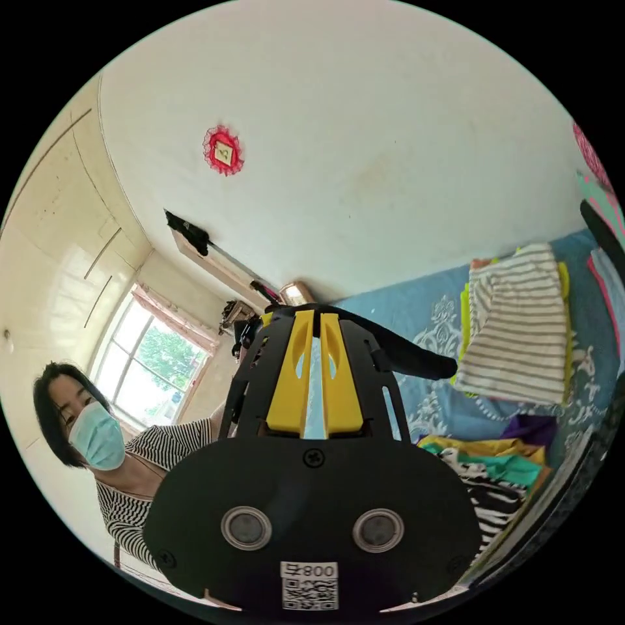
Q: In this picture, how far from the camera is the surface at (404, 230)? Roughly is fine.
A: 71cm
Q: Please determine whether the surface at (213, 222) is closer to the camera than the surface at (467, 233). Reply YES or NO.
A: NO
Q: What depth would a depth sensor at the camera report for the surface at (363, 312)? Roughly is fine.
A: 120cm
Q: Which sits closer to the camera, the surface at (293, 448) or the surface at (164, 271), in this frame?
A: the surface at (293, 448)
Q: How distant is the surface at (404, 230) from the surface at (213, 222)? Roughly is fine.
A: 145cm
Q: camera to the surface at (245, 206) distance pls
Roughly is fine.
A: 99cm
